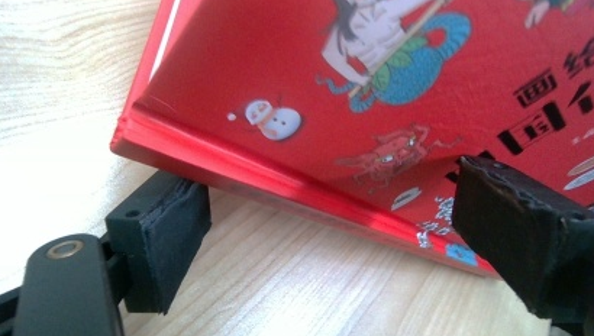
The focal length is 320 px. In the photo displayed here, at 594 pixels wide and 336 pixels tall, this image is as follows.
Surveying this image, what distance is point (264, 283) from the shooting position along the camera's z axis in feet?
0.430

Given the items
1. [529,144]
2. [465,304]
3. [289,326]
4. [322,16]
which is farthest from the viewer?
[465,304]

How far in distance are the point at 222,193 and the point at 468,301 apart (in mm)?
173

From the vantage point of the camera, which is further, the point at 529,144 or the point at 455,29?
the point at 529,144

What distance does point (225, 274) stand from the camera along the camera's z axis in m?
0.124

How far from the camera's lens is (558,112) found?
87mm

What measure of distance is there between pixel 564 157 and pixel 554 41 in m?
0.049

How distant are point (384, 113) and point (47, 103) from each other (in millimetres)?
114

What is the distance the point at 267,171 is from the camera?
86 mm

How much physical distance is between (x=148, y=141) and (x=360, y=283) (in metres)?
0.127

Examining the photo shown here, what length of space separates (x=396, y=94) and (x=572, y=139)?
0.214 feet

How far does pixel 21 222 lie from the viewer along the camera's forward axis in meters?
0.096

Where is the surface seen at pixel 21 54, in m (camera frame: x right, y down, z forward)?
(-0.097, -0.040, 0.111)

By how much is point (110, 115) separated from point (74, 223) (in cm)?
4.2

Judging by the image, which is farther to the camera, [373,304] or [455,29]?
[373,304]

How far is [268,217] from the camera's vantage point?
142 millimetres

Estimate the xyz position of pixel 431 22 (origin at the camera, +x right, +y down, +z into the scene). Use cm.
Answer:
(2.8, -3.0, 6.4)

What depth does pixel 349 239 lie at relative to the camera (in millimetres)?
164

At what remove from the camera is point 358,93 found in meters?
0.074

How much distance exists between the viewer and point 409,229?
0.429ft

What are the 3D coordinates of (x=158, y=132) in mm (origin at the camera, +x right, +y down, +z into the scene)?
(-31, -8, 71)

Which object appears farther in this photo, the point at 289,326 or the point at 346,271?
the point at 346,271

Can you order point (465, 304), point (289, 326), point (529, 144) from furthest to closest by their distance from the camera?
1. point (465, 304)
2. point (289, 326)
3. point (529, 144)
